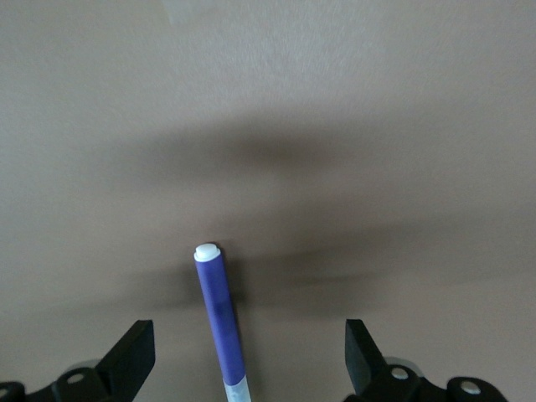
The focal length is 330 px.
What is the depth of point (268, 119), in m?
0.169
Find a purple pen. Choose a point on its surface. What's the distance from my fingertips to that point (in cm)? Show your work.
Where the fingertips would meet: at (250, 327), depth ≈ 16.4 cm
Purple pen: at (220, 318), depth ≈ 19.7 cm
Forward = object depth − fingertip depth = 19.7 − 16.4 = 3.3 cm
Right of the fingertips ≈ -2.0 cm
Down from the fingertips ≈ 0.7 cm
Straight-line distance = √(forward² + right² + down²) = √(3.3² + (-2.0)² + 0.7²) = 3.9 cm
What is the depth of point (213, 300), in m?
0.192
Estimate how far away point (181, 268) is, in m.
0.197
